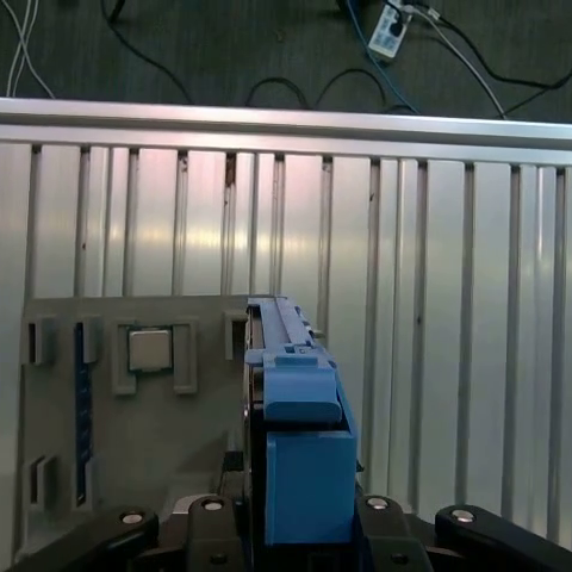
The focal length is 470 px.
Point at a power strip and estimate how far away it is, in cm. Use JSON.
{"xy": [384, 42], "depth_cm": 124.0}
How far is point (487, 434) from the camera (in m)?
0.390
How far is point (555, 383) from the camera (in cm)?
39.4
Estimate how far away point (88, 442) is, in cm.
36.9
